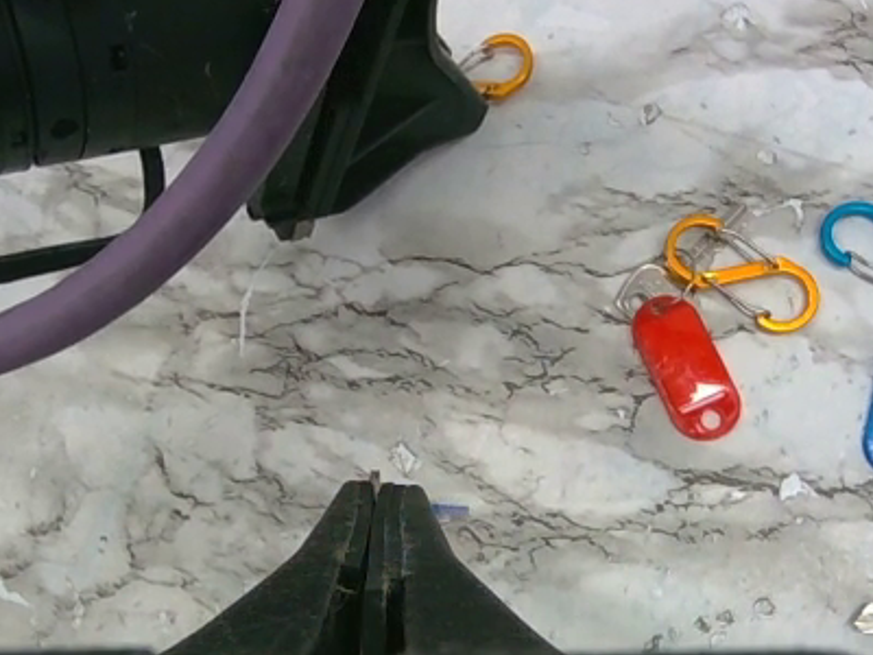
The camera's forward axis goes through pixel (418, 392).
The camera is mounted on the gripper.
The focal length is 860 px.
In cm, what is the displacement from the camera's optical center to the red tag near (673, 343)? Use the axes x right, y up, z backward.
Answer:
(8.1, 1.6, -27.3)
